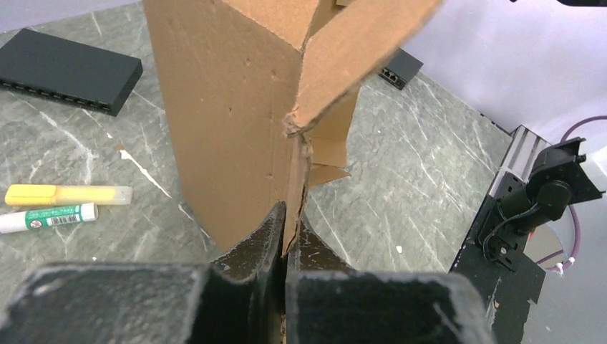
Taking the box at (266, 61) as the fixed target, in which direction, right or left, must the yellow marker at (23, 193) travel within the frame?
right
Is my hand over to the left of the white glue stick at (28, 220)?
Nope.
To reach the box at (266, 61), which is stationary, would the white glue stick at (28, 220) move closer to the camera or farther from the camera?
closer
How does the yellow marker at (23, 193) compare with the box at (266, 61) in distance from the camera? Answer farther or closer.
farther
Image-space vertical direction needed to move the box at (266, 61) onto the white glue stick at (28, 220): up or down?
down
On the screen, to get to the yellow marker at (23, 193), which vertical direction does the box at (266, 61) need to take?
down
